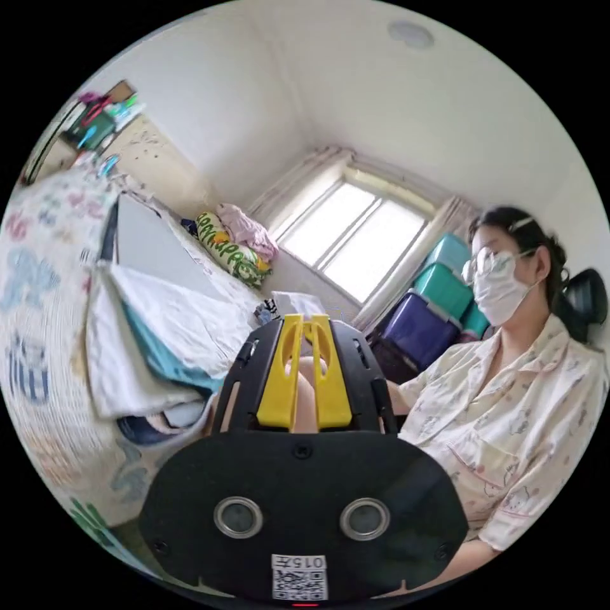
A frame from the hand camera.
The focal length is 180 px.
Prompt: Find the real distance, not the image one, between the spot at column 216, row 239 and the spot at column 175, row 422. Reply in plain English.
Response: The segment joining the spot at column 216, row 239 and the spot at column 175, row 422 has a length of 2.6 meters.

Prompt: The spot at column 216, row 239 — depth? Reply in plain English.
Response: The scene depth at the spot at column 216, row 239 is 2.2 meters.

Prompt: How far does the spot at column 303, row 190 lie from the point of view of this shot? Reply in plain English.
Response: The spot at column 303, row 190 lies at roughly 3.0 meters from the camera.

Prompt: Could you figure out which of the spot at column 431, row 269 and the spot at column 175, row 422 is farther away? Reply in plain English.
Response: Depth comparison of the spot at column 431, row 269 and the spot at column 175, row 422: the farther is the spot at column 431, row 269.

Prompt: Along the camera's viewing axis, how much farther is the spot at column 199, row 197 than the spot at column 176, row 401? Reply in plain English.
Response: The extra depth of the spot at column 199, row 197 over the spot at column 176, row 401 is 2.3 meters.

